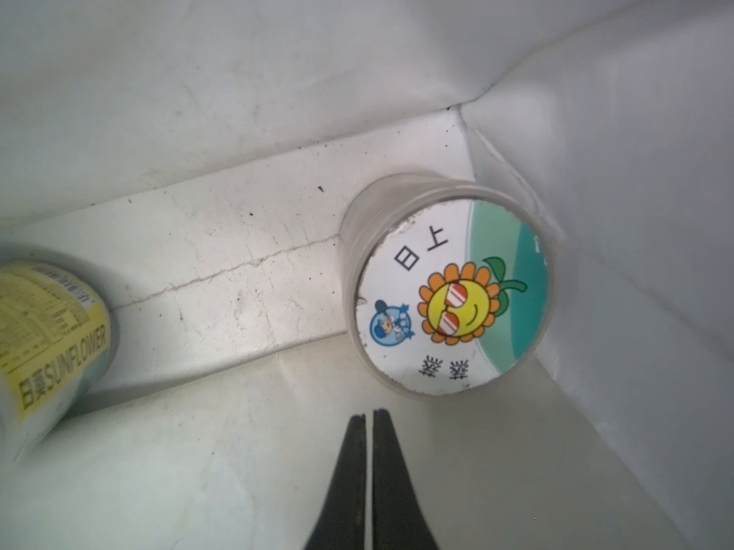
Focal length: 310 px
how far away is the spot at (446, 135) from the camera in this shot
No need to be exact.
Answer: Its depth is about 165 mm.
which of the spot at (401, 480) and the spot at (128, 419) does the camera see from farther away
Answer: Looks like the spot at (128, 419).
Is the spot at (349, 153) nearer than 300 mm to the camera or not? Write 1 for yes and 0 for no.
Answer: 1
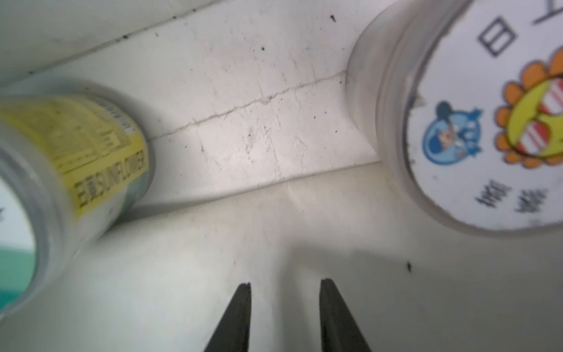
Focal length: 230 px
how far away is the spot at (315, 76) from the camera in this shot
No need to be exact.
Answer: Its depth is about 126 mm.
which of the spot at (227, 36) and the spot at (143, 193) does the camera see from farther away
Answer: Looks like the spot at (143, 193).
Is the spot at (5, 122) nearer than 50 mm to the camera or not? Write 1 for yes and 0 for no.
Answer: 0
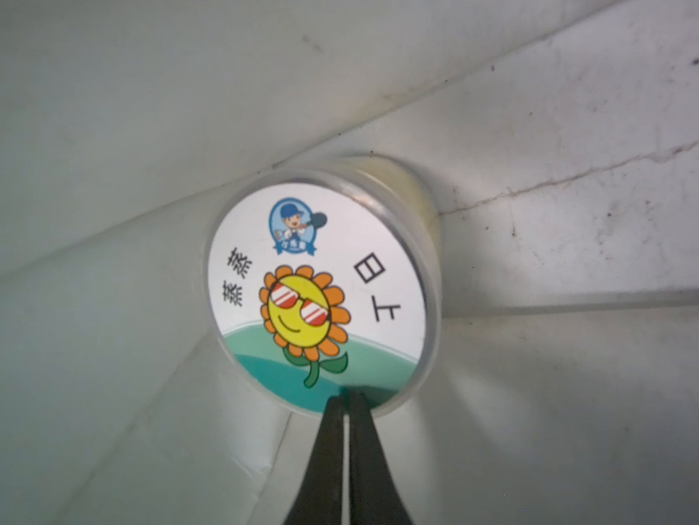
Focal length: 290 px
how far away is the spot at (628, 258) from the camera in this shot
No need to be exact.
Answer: Its depth is about 125 mm.
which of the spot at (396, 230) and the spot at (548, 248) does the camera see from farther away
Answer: Looks like the spot at (548, 248).
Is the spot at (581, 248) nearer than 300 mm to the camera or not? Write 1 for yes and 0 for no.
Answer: 1
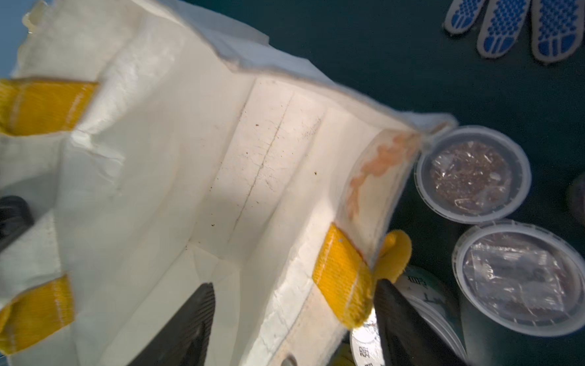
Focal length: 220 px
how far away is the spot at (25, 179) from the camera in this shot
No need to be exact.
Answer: Its depth is about 118 mm.
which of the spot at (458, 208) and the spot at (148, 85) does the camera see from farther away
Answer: Looks like the spot at (458, 208).
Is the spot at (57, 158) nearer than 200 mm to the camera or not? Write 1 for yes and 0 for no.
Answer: 1
